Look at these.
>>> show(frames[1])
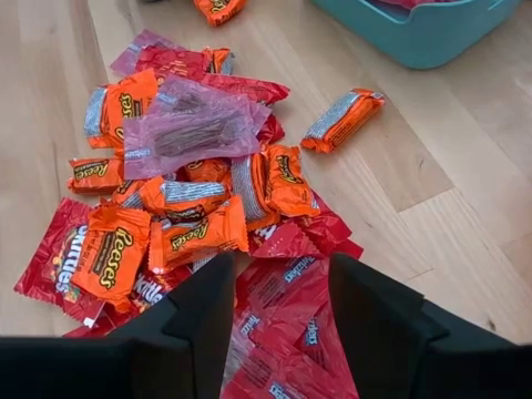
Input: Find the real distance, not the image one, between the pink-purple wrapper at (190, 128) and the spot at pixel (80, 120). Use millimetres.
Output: Roughly 144 millimeters.
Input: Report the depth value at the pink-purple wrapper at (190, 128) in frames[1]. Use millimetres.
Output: It's roughly 299 millimeters from the lens.
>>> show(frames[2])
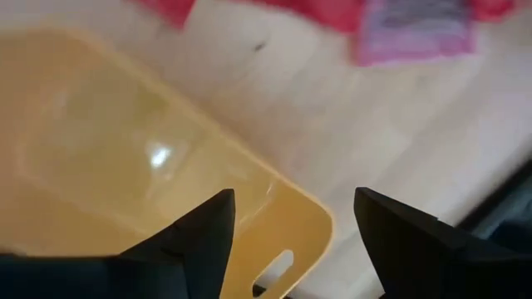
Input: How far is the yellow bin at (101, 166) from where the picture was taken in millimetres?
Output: I'd say 198 millimeters.
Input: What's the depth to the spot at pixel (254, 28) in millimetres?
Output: I'd estimate 187 millimeters.
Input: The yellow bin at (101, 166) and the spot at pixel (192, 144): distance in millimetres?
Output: Roughly 68 millimeters in a straight line.
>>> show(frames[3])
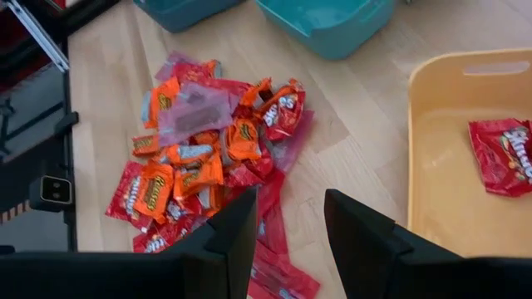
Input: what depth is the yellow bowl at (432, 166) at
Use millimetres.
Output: 280 millimeters or so.
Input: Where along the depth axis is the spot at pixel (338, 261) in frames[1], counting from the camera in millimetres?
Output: Approximately 99 millimeters.
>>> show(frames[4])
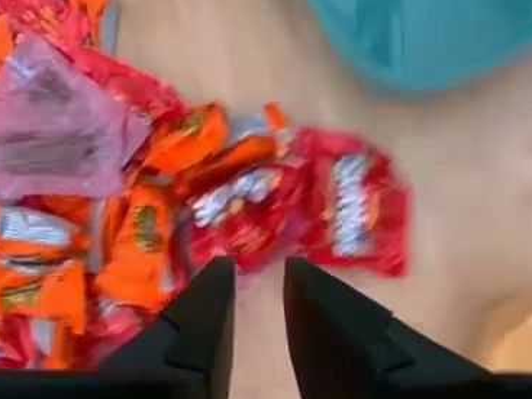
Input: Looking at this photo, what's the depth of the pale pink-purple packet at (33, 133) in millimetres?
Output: Roughly 277 millimeters.
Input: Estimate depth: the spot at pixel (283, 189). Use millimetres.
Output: The camera is 268 millimeters from the spot at pixel (283, 189).
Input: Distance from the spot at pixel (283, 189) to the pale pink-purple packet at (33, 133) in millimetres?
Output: The distance is about 157 millimeters.
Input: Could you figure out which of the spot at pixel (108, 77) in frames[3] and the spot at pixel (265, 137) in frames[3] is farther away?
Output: That's the spot at pixel (108, 77) in frames[3].
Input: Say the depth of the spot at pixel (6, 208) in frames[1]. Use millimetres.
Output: Looks like 331 millimeters.
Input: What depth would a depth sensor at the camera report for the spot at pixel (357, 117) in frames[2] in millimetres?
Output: Close to 235 millimeters.
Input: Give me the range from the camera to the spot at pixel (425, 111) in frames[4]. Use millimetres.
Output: Around 284 millimeters.
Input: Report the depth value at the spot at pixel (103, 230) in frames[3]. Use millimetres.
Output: It's roughly 393 millimeters from the lens.
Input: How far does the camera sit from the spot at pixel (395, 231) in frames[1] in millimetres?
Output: Depth: 268 millimeters.
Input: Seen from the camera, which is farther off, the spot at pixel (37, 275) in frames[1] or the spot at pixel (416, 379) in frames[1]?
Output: the spot at pixel (37, 275) in frames[1]
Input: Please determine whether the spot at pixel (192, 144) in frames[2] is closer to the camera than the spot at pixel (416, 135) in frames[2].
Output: Yes
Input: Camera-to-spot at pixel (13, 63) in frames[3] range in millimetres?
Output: It's about 646 millimeters away.
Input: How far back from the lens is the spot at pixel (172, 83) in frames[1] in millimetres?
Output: About 336 millimeters from the camera.
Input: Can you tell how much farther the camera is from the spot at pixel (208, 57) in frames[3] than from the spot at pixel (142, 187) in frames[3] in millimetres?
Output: That's about 93 millimeters.
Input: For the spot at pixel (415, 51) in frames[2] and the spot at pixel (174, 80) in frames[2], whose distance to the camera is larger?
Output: That's the spot at pixel (415, 51) in frames[2].
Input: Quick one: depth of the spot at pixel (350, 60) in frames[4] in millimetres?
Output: The spot at pixel (350, 60) in frames[4] sits about 289 millimeters away.
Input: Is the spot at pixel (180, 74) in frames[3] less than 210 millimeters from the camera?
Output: No
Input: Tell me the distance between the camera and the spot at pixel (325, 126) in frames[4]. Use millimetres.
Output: Roughly 289 millimeters.
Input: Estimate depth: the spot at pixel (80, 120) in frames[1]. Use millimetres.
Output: Depth: 361 millimeters.
